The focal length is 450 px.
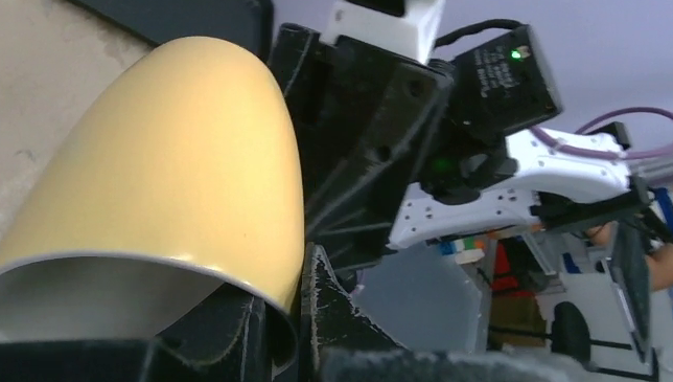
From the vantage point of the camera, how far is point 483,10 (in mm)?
692

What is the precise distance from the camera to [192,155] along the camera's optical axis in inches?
4.19

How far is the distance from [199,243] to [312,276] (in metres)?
0.029

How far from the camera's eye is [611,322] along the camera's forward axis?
2440 millimetres

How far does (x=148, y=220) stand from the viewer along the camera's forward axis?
0.092 meters

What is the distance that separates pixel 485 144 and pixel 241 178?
0.237 meters

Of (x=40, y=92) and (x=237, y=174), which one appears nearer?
(x=237, y=174)

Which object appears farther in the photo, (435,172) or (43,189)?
(435,172)

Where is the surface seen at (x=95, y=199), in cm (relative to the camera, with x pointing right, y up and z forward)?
(-5.2, -0.2, 9.4)

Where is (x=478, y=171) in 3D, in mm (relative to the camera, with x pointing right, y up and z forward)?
(104, 15, 338)

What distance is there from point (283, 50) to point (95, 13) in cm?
43.9

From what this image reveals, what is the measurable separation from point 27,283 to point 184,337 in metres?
0.074

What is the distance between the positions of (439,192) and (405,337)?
564mm

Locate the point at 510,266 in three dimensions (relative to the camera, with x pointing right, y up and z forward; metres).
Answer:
(0.688, -0.297, 1.827)

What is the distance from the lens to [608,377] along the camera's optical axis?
7.662 ft

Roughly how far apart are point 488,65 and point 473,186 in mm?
105

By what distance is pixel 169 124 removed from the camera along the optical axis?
111mm

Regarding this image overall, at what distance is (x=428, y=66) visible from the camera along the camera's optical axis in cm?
20.6

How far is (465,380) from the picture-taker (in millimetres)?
33

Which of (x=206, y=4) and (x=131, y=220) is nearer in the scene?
(x=131, y=220)

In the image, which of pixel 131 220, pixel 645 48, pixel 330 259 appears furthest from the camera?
pixel 645 48

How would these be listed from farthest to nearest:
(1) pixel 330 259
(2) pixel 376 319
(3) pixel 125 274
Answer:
1. (2) pixel 376 319
2. (1) pixel 330 259
3. (3) pixel 125 274

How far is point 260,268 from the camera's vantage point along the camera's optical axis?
10.1 centimetres
